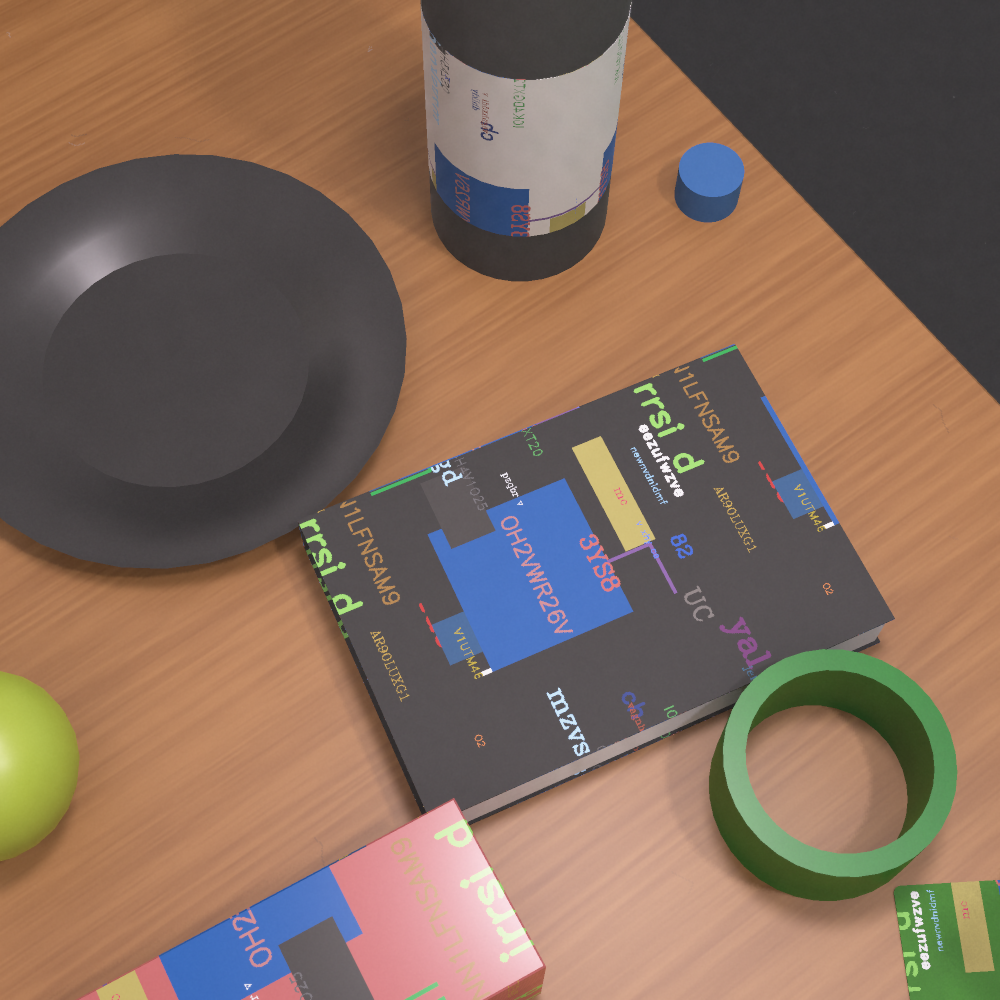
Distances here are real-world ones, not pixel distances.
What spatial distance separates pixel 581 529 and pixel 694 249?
17.8cm

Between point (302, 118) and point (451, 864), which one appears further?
point (302, 118)

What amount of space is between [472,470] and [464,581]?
5.3 centimetres

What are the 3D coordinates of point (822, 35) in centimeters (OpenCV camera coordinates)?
(38.5, -55.4, 203.4)

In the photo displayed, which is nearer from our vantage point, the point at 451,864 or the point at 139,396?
the point at 451,864

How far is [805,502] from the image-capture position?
0.75 m

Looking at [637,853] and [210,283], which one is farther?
[210,283]

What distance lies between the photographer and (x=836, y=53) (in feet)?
6.64

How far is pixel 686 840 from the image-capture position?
721 millimetres

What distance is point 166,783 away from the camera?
72.9 centimetres

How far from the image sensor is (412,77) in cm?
88.4

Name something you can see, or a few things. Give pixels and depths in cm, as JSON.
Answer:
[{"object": "cylinder", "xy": [709, 182], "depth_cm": 83.2}, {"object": "plate", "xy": [188, 360], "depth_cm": 80.9}]

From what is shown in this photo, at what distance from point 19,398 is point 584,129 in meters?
0.29

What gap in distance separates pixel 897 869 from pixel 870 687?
0.07 m

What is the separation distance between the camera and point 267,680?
2.456ft

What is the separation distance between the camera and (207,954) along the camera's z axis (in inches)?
24.92

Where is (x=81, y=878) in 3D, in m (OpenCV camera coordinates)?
(-0.175, 0.158, 0.712)

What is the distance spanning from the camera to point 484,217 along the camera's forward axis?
0.79 meters
